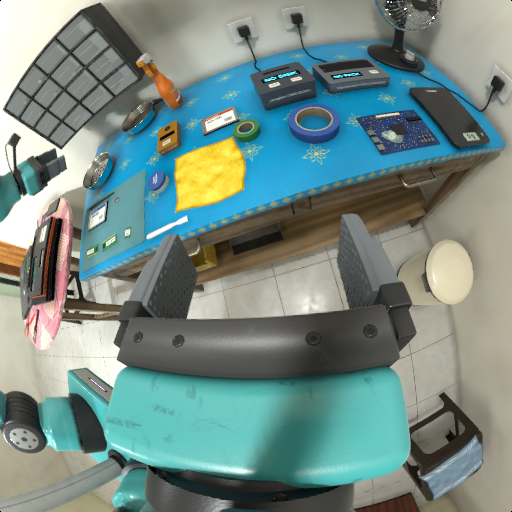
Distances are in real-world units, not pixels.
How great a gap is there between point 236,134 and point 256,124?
51 mm

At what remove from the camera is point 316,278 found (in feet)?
3.54

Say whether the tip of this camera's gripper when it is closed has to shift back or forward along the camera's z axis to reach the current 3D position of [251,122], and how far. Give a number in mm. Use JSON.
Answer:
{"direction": "forward", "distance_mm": 306}

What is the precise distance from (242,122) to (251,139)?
0.184ft

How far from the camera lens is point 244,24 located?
1.319 feet

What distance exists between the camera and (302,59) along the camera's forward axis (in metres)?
0.49

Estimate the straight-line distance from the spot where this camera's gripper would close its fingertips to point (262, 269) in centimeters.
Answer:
103.8

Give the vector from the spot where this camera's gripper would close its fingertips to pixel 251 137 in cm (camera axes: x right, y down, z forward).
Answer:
(-1.3, -25.9, 30.5)

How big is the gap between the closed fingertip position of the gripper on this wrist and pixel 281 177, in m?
0.32

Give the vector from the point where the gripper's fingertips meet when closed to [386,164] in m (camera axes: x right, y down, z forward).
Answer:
(0.256, -0.177, 0.221)

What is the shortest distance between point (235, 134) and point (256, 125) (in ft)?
0.17

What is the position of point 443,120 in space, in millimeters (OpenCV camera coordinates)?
(454, -328, 312)

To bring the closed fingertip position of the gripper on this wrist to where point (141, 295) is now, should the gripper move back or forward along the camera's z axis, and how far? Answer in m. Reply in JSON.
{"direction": "back", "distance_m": 0.040}

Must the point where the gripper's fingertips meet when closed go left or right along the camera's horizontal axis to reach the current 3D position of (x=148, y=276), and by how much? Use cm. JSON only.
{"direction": "left", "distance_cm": 5.7}

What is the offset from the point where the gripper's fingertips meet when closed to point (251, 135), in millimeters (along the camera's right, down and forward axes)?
(-13, -261, 299)

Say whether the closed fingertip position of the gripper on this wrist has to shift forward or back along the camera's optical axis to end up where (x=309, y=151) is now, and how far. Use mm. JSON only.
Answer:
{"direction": "forward", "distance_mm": 271}

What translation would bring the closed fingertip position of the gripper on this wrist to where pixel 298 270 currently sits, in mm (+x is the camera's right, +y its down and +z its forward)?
(217, 80, 981)

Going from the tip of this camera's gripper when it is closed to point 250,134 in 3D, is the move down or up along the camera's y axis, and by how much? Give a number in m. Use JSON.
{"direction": "up", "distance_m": 0.263}

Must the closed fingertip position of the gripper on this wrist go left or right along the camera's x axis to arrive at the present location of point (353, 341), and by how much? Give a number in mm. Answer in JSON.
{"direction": "right", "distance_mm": 25}

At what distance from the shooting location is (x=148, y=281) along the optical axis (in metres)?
0.10
